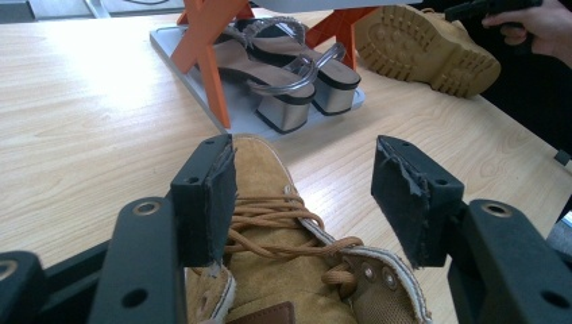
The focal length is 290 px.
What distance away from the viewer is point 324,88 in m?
0.381

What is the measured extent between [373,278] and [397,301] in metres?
0.020

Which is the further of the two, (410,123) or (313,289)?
(410,123)

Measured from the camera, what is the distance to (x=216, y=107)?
0.330 meters

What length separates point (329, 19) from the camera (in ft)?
1.466

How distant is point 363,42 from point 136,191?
0.428 m

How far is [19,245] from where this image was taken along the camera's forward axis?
0.220 metres

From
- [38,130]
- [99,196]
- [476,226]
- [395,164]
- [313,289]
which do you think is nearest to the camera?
[476,226]

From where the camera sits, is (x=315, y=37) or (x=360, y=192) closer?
(x=360, y=192)

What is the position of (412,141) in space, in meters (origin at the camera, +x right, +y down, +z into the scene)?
(0.190, -0.030, 0.433)

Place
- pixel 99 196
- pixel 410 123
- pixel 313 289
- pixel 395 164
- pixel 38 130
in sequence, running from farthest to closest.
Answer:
pixel 410 123, pixel 38 130, pixel 99 196, pixel 313 289, pixel 395 164

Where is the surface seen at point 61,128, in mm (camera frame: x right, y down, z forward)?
(-224, -33, 291)

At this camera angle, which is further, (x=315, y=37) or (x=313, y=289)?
(x=315, y=37)

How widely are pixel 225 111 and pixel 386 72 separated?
339 millimetres

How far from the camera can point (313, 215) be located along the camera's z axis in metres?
0.184

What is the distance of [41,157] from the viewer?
26.7 centimetres

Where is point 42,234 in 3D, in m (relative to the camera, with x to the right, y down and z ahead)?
(-0.190, 0.057, 0.228)

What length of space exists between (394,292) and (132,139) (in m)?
0.288

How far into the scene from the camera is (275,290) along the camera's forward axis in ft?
0.496

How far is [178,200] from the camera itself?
0.077 metres

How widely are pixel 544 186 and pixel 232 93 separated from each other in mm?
490

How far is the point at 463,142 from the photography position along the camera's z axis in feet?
1.533

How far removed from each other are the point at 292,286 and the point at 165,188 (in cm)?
17.9
